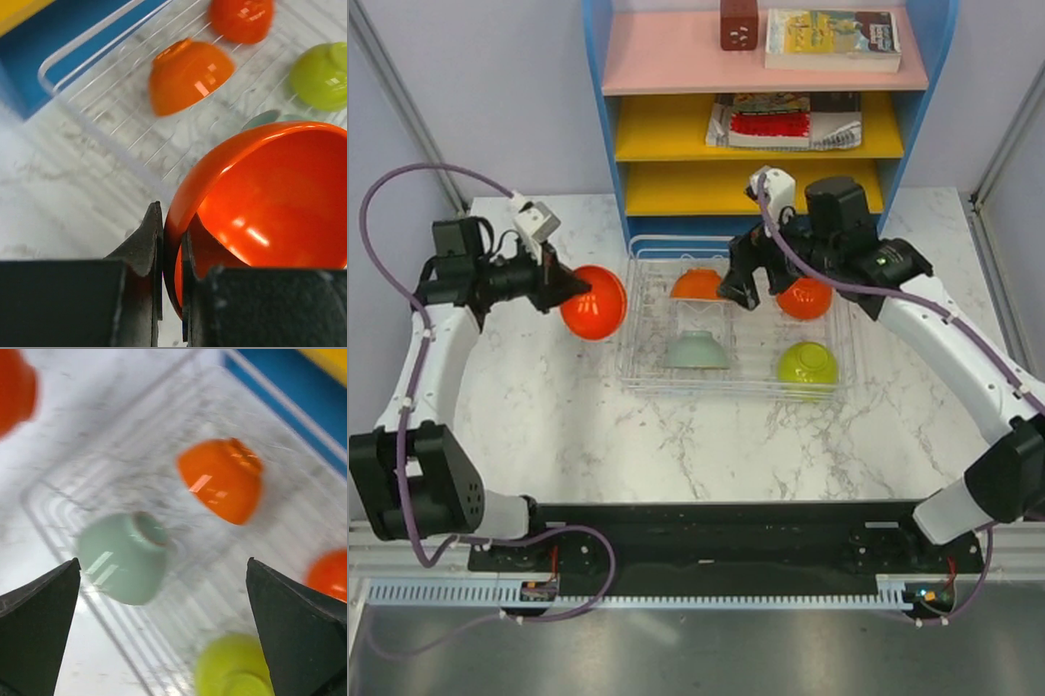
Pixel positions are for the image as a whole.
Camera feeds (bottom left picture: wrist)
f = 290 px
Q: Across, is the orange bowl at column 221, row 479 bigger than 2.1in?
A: Yep.
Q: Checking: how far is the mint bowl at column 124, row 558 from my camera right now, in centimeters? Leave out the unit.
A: 30.3
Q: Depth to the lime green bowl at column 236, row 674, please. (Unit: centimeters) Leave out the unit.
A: 30.4
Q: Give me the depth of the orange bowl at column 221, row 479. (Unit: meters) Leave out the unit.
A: 0.315
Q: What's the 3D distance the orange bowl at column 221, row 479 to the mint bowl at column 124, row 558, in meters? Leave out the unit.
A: 0.133
